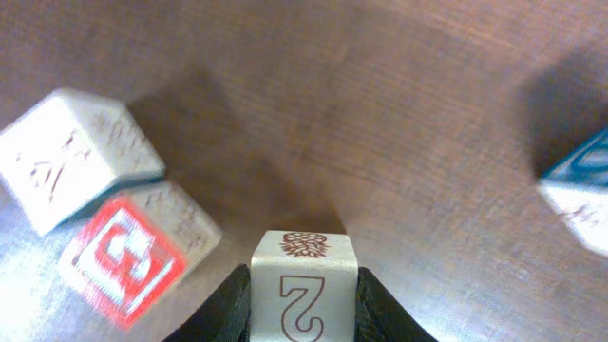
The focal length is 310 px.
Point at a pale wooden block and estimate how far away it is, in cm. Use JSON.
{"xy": [77, 150], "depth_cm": 8.5}
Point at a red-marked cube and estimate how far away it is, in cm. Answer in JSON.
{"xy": [150, 234], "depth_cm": 8.5}
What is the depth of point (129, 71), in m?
0.114
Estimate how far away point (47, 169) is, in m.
0.086
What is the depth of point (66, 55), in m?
0.115
